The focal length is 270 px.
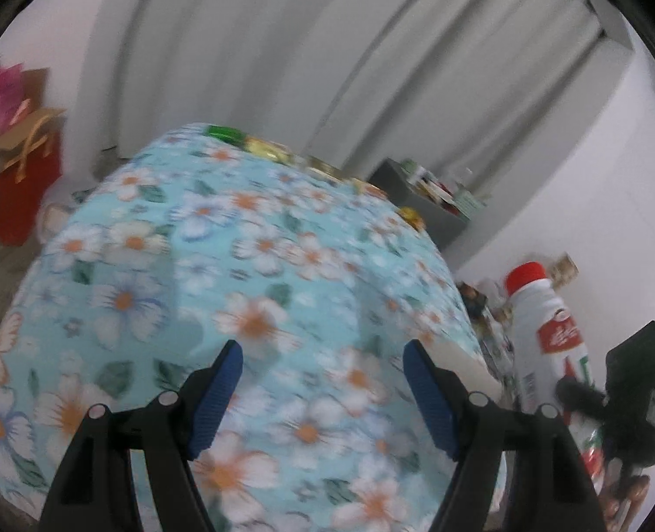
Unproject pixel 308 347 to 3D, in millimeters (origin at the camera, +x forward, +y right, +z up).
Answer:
(202, -15, -64)

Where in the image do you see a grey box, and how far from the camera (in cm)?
[427, 204], 111.4 cm

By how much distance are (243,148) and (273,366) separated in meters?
0.33

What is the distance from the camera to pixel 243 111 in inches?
30.95

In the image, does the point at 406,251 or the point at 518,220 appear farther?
the point at 518,220

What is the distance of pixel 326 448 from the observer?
5.97 inches

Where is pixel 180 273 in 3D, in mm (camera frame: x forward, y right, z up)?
(184, -112, -5)

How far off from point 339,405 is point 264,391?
0.191ft

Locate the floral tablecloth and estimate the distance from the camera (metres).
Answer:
(189,269), 0.191 metres

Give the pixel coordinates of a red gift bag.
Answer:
(23, 182)

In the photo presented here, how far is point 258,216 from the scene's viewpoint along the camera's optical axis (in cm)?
27.4

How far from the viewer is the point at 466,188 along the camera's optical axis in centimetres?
130.5

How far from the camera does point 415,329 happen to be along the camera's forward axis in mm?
291

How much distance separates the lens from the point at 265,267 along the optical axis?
234mm

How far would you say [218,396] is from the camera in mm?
79

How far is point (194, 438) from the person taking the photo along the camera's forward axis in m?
0.06

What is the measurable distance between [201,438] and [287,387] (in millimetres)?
114

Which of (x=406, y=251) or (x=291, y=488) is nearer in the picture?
(x=291, y=488)

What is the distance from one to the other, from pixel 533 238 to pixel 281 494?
1892 mm

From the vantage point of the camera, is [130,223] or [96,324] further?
[130,223]
